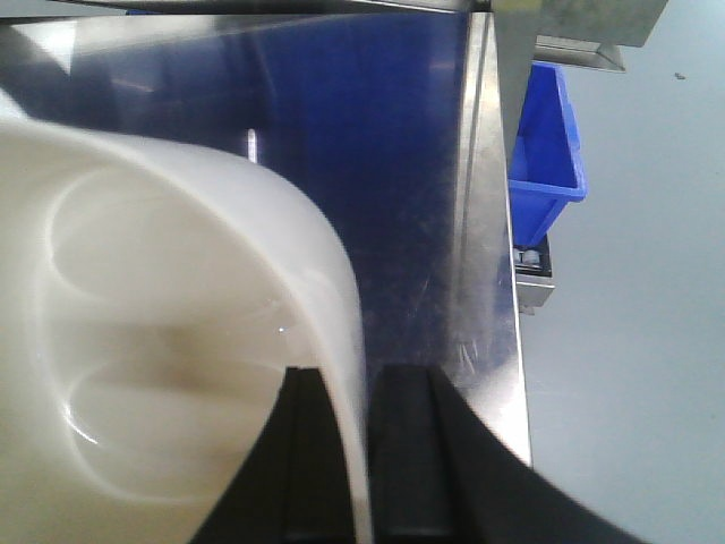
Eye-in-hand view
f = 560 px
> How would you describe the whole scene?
A smooth off-white object with a curved rim fills the left side, with dark gripper fingers at the bottom of the view. Behind it is a reflective metal surface with a bluish sheen. To the right, an open blue bin stands near the metal edge over a plain grey floor.
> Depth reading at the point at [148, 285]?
0.172 meters from the camera.
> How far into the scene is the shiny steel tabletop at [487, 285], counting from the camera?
Its depth is about 0.356 meters.
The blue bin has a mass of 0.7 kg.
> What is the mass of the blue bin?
The blue bin has a mass of 0.7 kg.
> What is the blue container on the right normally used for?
Holding or storing things
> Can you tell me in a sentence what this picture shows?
A large, blurry, cream-coloured rounded object is held close to the camera above a shiny metal surface, with a blue bin on the floor beyond.
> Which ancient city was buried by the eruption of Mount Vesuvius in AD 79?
Pompeii was buried by that eruption.
